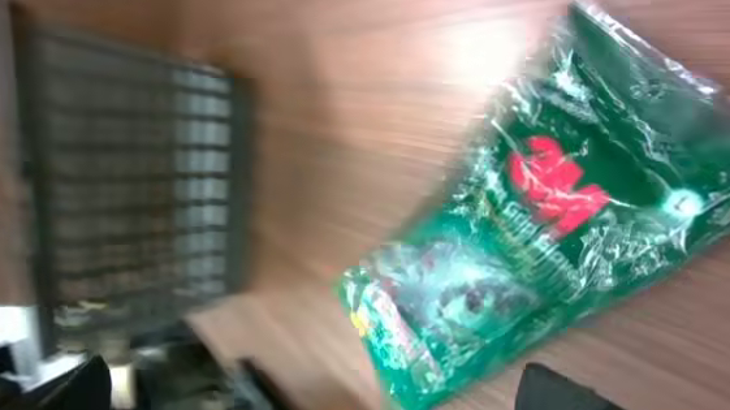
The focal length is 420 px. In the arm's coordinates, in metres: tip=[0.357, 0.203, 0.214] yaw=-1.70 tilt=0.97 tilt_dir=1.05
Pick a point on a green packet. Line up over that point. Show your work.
Green packet: pixel (587, 201)
Going straight down, the gripper lands at: (643, 271)
Error right in the image: about -0.027 m
Error up in the image: about 0.037 m
Image right, in the arm's axes = (cos(yaw), sin(yaw)) = (cos(-1.70), sin(-1.70)) = (-0.129, -0.992)
Image up, in the arm's axes = (-sin(yaw), cos(yaw)) = (0.992, -0.129)
Move = error right * image right + error up * image up = -0.027 * (-0.129, -0.992) + 0.037 * (0.992, -0.129) = (0.040, 0.022) m
New position = tip + move = (0.357, 0.203) + (0.040, 0.022) = (0.397, 0.225) m
Length of the move = sqrt(0.040^2 + 0.022^2) = 0.046 m
Already lined up (within 0.02 m)? 0.046 >= 0.02, so no
